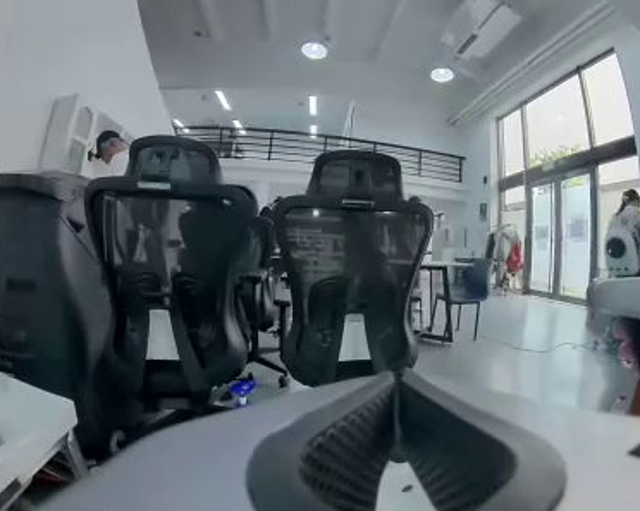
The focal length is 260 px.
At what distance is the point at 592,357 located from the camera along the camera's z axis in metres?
1.370

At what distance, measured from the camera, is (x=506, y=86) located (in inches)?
156.08

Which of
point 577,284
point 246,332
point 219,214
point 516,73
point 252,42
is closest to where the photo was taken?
point 219,214

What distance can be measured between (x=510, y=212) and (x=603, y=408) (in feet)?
16.879

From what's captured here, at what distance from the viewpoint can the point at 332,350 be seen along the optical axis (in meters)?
0.828

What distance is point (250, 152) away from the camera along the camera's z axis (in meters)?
5.816

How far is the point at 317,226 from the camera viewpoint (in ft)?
2.690

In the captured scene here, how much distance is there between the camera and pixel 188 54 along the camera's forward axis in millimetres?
4802

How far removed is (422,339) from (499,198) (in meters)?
4.688

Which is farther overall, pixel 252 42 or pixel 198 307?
pixel 252 42

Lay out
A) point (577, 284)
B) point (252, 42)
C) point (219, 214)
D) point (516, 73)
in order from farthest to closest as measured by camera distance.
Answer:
point (252, 42), point (516, 73), point (577, 284), point (219, 214)

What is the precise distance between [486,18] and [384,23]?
205.3 centimetres

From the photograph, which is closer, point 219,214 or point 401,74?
point 219,214

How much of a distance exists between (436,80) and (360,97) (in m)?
1.806

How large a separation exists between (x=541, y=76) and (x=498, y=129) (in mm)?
1764

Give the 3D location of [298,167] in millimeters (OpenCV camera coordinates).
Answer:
(-525, -1946, 5746)

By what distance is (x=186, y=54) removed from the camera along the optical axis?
4.799 metres

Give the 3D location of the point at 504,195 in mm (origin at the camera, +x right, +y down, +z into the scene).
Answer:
(4199, -1418, 4889)

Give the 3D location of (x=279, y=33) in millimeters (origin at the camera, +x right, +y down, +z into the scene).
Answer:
(-1146, -4726, 4712)

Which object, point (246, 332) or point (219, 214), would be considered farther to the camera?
point (246, 332)

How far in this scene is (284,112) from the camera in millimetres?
5771

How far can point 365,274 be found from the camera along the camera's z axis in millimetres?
861

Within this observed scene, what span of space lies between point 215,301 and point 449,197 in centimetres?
649.4
